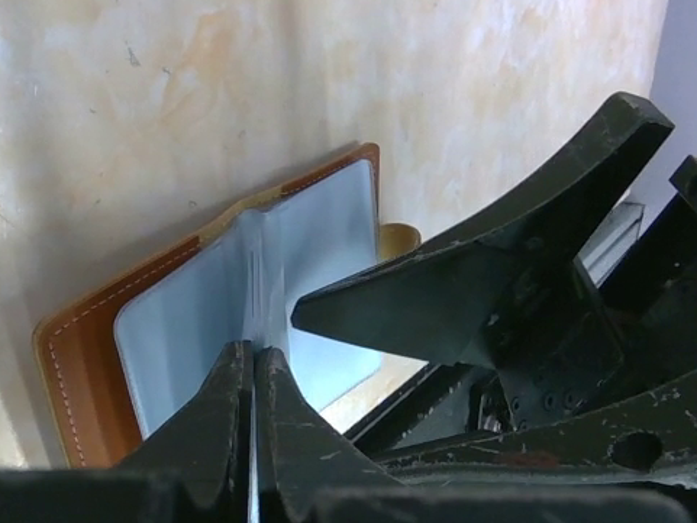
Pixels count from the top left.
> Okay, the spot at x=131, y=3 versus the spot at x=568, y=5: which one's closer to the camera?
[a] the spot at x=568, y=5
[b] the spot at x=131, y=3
b
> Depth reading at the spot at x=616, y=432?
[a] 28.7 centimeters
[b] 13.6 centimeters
b
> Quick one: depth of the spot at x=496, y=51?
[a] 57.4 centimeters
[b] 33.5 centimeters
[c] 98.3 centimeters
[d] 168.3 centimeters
b
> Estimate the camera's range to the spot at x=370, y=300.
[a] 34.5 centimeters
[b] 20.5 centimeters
b
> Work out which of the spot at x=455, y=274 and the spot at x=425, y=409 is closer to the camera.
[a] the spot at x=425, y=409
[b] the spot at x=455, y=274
b
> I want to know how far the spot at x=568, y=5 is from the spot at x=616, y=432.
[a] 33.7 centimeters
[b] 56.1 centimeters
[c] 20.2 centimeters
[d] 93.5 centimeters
a
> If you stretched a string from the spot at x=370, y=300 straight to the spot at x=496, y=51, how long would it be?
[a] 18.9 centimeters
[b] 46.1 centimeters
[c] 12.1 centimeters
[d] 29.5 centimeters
a
